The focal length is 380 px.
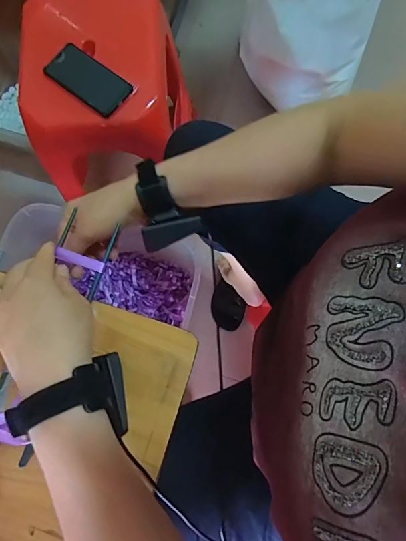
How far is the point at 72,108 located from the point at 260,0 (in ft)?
1.636

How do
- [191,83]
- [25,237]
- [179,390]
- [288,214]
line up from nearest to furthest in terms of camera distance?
[179,390] < [288,214] < [25,237] < [191,83]

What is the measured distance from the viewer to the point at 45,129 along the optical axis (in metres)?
0.701

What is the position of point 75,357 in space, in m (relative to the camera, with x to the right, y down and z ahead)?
(-0.097, 0.067, 0.293)

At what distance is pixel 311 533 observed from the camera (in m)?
0.222

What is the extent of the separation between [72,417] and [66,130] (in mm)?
590

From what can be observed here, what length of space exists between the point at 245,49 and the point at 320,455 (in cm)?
105.6

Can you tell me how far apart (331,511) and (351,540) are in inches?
0.64

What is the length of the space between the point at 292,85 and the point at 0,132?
2.782 ft

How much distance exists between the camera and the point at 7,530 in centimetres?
33.7

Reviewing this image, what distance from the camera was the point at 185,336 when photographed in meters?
0.371

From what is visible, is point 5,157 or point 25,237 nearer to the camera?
point 25,237

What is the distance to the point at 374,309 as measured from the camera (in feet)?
0.728

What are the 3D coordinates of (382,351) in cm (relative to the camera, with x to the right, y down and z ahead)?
(9.6, 4.3, 20.5)

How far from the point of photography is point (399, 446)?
190mm

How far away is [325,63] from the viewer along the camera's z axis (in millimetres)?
979

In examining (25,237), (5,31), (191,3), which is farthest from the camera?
(191,3)

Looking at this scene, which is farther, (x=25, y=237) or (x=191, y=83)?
(x=191, y=83)

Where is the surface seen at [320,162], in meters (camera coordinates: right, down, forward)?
(0.113, -0.104, 0.368)

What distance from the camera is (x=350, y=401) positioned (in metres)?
0.222

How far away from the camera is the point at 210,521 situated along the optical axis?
423mm

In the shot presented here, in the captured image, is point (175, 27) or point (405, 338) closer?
point (405, 338)

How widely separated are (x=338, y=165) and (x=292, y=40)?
700mm
